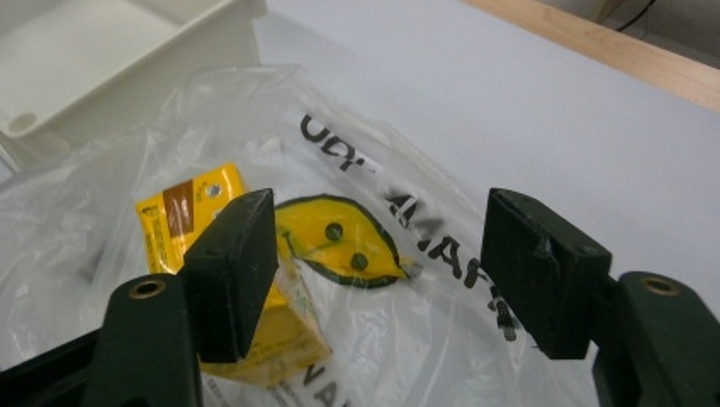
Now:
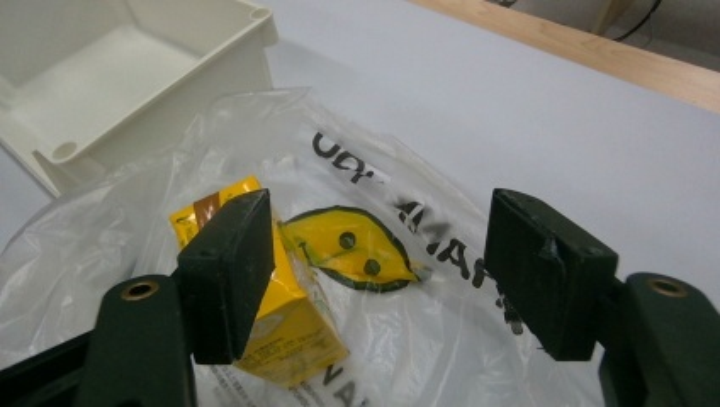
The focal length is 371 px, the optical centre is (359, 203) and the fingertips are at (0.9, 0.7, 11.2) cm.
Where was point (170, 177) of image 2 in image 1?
[144, 156]
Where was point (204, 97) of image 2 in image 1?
[183, 69]
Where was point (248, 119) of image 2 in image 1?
[232, 97]
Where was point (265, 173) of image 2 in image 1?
[249, 156]
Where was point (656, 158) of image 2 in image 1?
[656, 157]
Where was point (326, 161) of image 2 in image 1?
[315, 146]
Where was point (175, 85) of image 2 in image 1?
[152, 55]
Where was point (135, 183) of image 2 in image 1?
[103, 163]
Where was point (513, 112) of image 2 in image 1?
[513, 102]
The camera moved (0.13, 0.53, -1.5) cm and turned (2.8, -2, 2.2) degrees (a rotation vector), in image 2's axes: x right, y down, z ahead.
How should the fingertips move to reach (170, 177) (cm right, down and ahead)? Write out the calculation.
In image 1: (144, 156)
Lens distortion: small
With the camera's turn undone = (144, 156) rotated by (-2.8, 2, -2.2) degrees = (161, 183)
Parallax in x = 161 - 170 = -9 px, too small to triangulate
Estimated depth ~ 25.3 cm
Right of the camera = (x - centre x) * depth / focal length = (170 - 359) * 25.3 / 371 = -12.9 cm
Down from the camera = (y - centre y) * depth / focal length = (177 - 203) * 25.3 / 371 = -1.8 cm
From the fingertips = (right, down, depth) - fingertips = (-12.9, -1.8, 25.3) - (0.9, 0.7, 11.2) = (-13.8, -2.5, 14.1) cm
Between the fingers? no
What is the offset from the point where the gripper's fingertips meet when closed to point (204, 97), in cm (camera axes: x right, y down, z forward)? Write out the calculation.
In image 1: (183, 69)
Lens distortion: small
With the camera's turn undone = (183, 69) rotated by (-2.8, 2, -2.2) degrees = (197, 97)
Parallax in x = 197 - 204 = -7 px, too small to triangulate
Estimated depth ~ 28.3 cm
Right of the camera = (x - centre x) * depth / focal length = (204 - 359) * 28.3 / 371 = -11.8 cm
Down from the camera = (y - centre y) * depth / focal length = (97 - 203) * 28.3 / 371 = -8.1 cm
From the fingertips = (right, down, depth) - fingertips = (-11.8, -8.1, 28.3) - (0.9, 0.7, 11.2) = (-12.7, -8.8, 17.1) cm
Between the fingers? no
